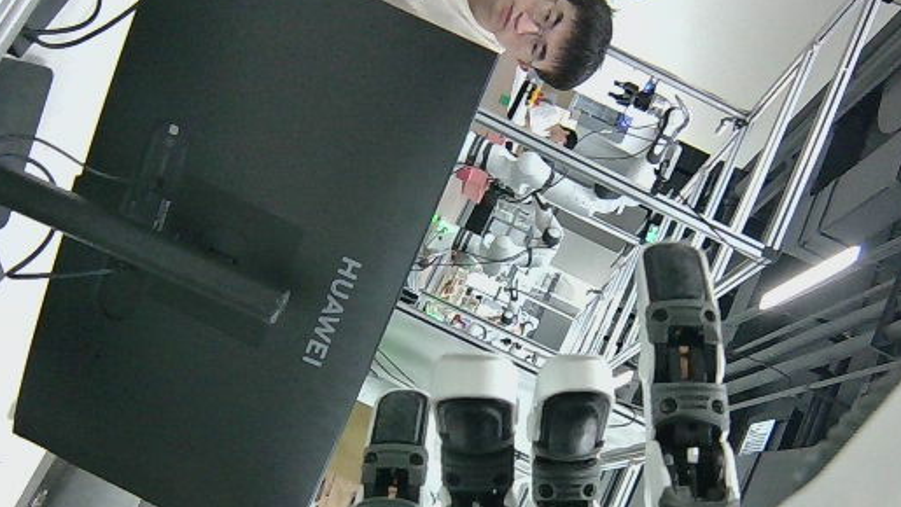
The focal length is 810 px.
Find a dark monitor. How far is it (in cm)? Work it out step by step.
Pixel: (286, 116)
Opposite edges: (81, 178), (393, 307)
Size in the image = sqrt((393 - 81)**2 + (307 - 178)**2) = 338 px
Physical size ~ 31.4 cm
Distance = focal length * physical size / size in the image = 810 * 31.4 / 338 = 75.2 cm
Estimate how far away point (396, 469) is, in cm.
19.4
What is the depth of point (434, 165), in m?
0.714
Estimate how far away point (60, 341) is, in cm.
79.1
